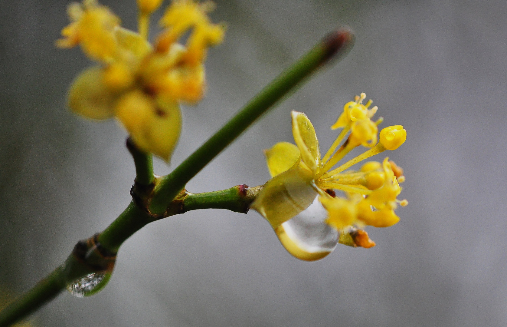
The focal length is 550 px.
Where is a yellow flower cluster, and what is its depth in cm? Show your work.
Position in the image: (323, 180)
Opposite edges: (264, 216), (405, 139)
Size in pixels = sqrt((405 - 264)**2 + (216 - 139)**2) = 161 px
Actual size ~ 1.6 cm
Depth = focal length * actual size / size in pixels = 550 * 1.6 / 161 = 5.5 cm
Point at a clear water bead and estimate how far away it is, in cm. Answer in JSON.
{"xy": [309, 233], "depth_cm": 5.4}
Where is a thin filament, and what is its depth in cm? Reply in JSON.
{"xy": [359, 158], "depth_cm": 5.8}
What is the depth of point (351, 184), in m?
0.054
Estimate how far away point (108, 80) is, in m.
0.041
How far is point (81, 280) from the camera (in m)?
0.054
